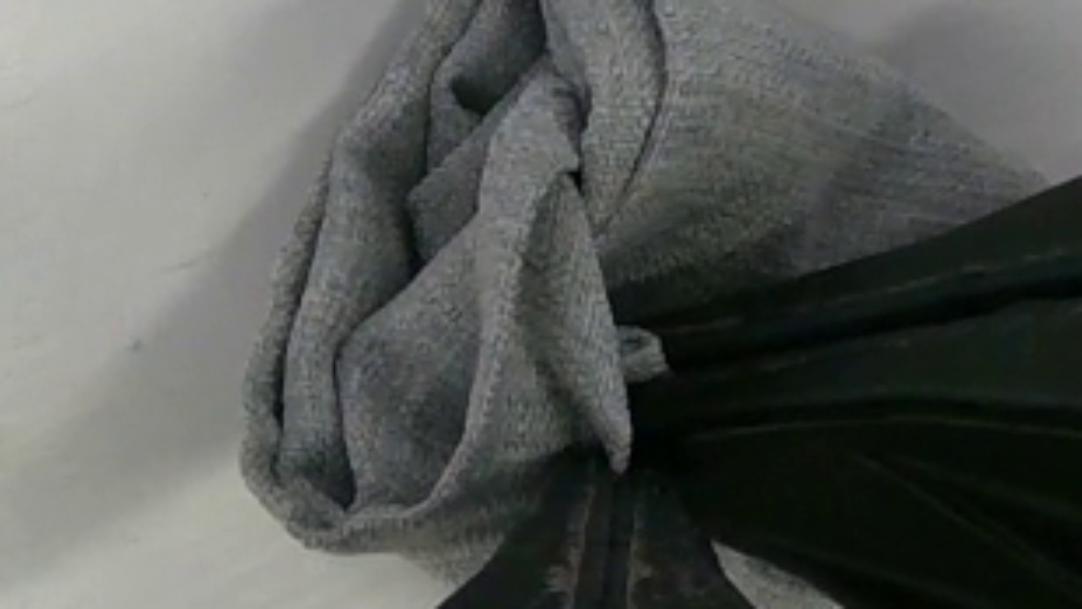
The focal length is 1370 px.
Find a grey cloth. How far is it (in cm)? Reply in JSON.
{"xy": [607, 138], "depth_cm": 14.3}
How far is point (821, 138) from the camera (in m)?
0.16
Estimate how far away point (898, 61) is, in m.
0.19
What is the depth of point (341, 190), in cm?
15.5
